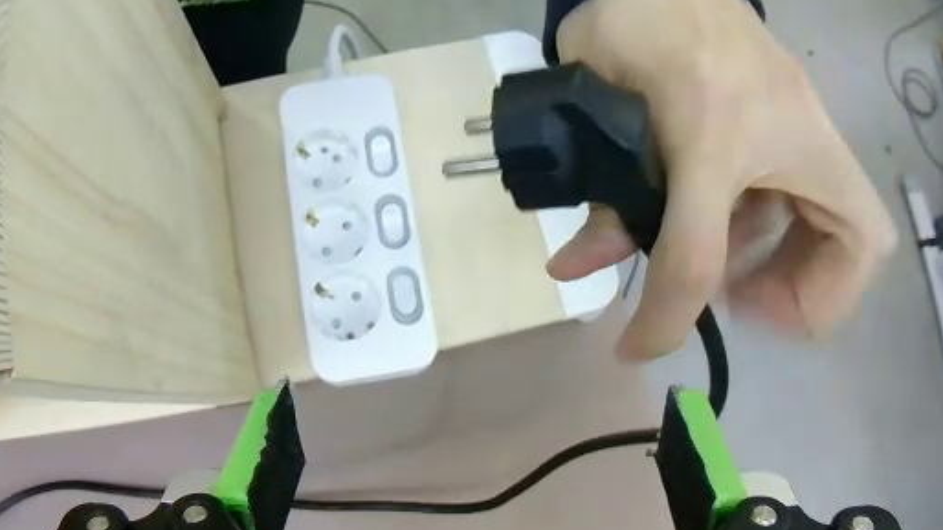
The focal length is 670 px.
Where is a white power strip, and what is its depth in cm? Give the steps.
Position in the image: (351, 202)
Edge pixels: (330, 79), (378, 378)
Span in the image = √((378 - 330)² + (378 - 79)²) = 303 px
Real span ≈ 17.4 cm
Distance from the camera = focal length · real span / span in the image = 670 · 17.4 / 303 = 38.5 cm
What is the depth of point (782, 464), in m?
1.277
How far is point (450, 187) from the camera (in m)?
0.418
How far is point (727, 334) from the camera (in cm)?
135.7
